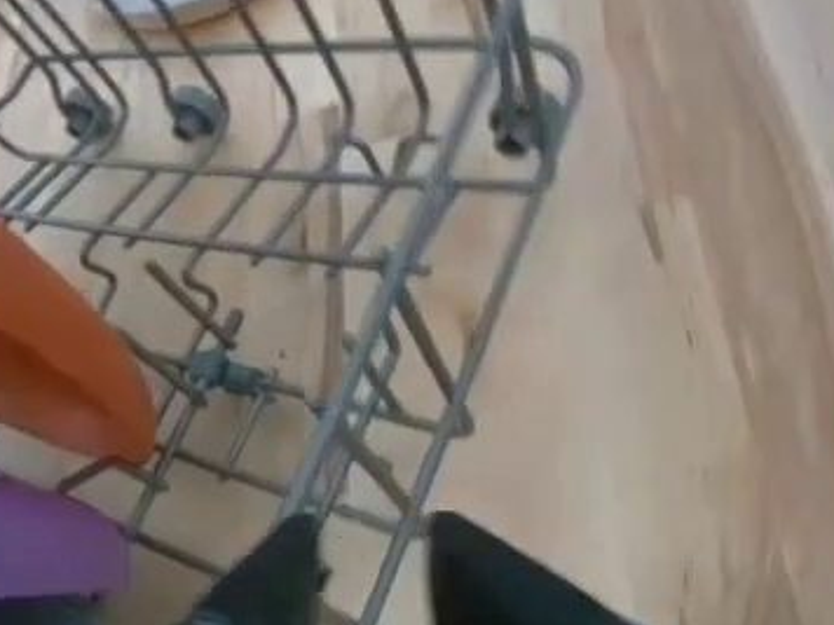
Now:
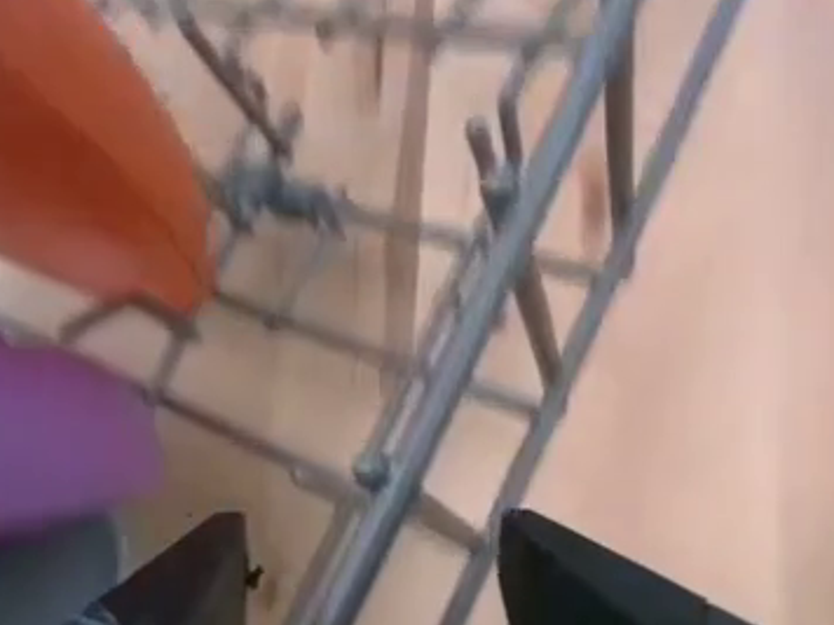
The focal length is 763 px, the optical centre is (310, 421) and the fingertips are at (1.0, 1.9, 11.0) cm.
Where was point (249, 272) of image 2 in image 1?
[203, 436]
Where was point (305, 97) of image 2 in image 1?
[245, 299]
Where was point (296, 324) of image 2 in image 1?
[241, 476]
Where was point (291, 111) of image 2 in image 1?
[234, 317]
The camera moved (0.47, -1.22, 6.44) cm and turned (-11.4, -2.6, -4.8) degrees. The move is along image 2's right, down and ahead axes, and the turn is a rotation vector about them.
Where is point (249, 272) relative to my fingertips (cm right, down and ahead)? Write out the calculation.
Same point in image 1: (203, 436)
Lens distortion: small
Without the rotation = (203, 436) rotated by (11.4, 2.6, 4.8) degrees = (242, 275)
Parallax in x = 242 - 249 = -7 px, too small to triangulate
Depth ~ 23.7 cm
Right of the camera = (x - centre x) * depth / focal length = (249 - 310) * 23.7 / 763 = -1.9 cm
Down from the camera = (y - centre y) * depth / focal length = (272 - 421) * 23.7 / 763 = -4.6 cm
Offset = (right, down, depth) - fingertips = (-1.9, -4.6, 23.7) - (1.0, 1.9, 11.0) = (-2.9, -6.5, 12.7) cm
Between the fingers? no
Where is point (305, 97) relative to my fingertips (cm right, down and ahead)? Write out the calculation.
Same point in image 1: (245, 299)
Lens distortion: small
Without the rotation = (245, 299) rotated by (11.4, 2.6, 4.8) degrees = (295, 133)
Parallax in y = 133 - 97 = 36 px
Pixels from centre = 133 - 421 = -288 px
Depth = (focal length * move down - pixels from centre * move ahead) / parallax = (763 * (-1.22) - (-288) * 6.44) / 36 = (-930.86 - (-1854.72)) / 36 = 923.86 / 36 = 25.7 cm
Right of the camera = (x - centre x) * depth / focal length = (305 - 310) * 25.7 / 763 = -0.2 cm
Down from the camera = (y - centre y) * depth / focal length = (97 - 421) * 25.7 / 763 = -10.9 cm
Offset = (right, down, depth) - fingertips = (-0.2, -10.9, 25.7) - (1.0, 1.9, 11.0) = (-1.2, -12.8, 14.7) cm
Between the fingers? no
